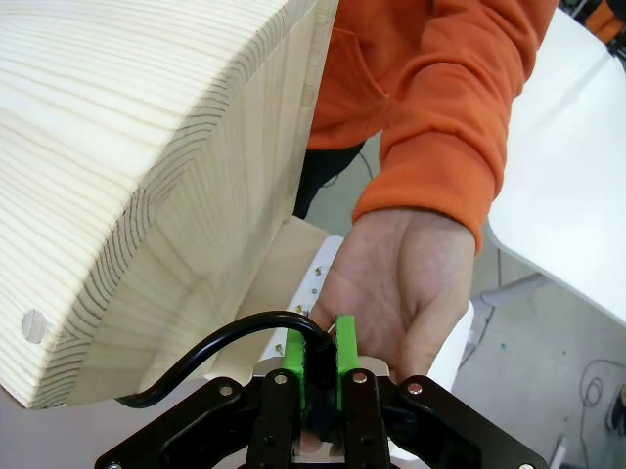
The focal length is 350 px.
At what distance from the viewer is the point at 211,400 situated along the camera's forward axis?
0.091 m

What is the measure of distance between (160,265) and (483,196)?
18.3 centimetres

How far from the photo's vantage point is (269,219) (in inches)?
11.56

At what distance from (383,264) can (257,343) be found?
0.194 m

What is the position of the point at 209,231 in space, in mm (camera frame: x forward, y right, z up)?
(154, -47, 5)

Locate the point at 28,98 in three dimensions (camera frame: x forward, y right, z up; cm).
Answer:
(8.3, -9.4, 4.8)

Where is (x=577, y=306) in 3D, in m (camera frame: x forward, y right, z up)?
(1.461, 1.367, -0.331)

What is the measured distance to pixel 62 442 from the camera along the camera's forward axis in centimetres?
31.1

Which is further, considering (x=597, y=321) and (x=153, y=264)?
(x=597, y=321)

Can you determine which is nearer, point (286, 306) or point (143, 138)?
point (143, 138)

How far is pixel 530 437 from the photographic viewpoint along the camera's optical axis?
1.225 m

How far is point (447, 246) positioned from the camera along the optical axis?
7.19 inches

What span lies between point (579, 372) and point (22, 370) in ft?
6.621

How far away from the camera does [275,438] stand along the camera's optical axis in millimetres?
79

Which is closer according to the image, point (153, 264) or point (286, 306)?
point (153, 264)

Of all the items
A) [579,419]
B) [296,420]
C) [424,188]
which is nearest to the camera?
[296,420]

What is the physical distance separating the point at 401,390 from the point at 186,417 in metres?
0.062

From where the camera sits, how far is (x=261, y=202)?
0.236m

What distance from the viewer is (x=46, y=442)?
305 mm

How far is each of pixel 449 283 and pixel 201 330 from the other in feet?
0.536

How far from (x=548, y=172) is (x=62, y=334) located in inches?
28.94

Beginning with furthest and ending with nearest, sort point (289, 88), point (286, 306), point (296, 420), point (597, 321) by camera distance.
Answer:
point (597, 321)
point (286, 306)
point (289, 88)
point (296, 420)

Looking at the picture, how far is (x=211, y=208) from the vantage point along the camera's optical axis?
0.466 ft
